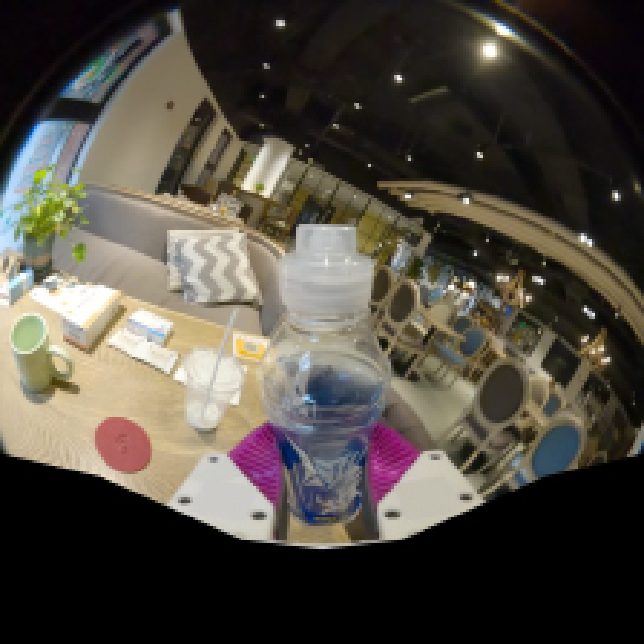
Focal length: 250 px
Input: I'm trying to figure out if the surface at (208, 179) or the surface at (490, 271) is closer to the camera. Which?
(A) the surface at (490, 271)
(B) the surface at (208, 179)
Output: B
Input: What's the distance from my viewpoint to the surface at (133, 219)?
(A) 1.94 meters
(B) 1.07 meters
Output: B
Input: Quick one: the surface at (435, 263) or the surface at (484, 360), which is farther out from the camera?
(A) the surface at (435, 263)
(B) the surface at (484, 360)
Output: A
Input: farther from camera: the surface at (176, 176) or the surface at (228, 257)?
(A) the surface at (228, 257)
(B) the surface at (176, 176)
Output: B
